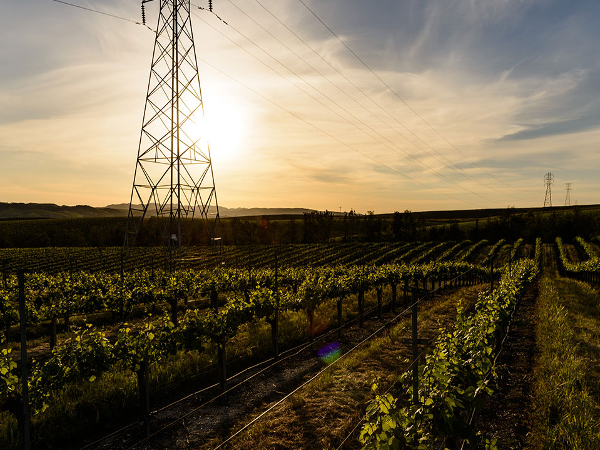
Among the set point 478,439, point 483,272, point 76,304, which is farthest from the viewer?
point 483,272

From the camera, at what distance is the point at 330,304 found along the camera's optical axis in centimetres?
2030

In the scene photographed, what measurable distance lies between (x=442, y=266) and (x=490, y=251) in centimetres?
3973

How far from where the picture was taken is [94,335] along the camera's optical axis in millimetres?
7733

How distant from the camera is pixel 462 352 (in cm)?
612

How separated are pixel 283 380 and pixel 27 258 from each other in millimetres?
58924

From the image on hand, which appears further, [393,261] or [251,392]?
[393,261]

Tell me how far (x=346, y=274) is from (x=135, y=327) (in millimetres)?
11402

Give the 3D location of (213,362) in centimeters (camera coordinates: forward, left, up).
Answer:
(1100, 269, -428)

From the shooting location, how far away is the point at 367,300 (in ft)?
73.5

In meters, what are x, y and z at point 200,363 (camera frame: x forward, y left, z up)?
(10.72, 3.00, -4.19)

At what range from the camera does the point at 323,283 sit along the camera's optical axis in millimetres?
15860

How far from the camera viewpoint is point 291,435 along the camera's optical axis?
7.03 m

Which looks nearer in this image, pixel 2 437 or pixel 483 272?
pixel 2 437

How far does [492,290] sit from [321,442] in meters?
7.59

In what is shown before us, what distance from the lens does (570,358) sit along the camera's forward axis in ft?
29.3

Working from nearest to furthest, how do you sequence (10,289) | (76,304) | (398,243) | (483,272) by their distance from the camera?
1. (76,304)
2. (10,289)
3. (483,272)
4. (398,243)

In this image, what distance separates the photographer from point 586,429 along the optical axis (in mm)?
5932

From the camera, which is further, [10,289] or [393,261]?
[393,261]

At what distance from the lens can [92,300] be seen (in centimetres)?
1452

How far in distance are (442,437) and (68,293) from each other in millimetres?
16805

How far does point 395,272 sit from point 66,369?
60.0ft

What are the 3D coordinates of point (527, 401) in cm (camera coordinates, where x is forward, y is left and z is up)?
(792, -507, -394)
